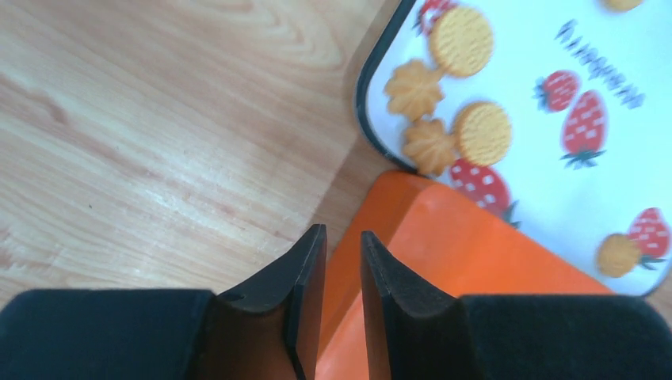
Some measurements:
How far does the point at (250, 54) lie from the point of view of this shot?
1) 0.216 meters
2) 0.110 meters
1)
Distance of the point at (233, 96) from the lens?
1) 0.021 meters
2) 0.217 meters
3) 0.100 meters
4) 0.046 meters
2)
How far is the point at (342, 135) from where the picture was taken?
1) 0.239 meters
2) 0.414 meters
1)
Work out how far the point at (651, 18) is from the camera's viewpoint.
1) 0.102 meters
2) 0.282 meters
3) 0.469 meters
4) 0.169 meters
2)
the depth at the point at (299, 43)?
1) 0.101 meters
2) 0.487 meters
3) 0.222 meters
3)
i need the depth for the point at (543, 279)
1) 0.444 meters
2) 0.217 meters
2)
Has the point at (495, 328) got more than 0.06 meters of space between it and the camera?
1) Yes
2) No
2)
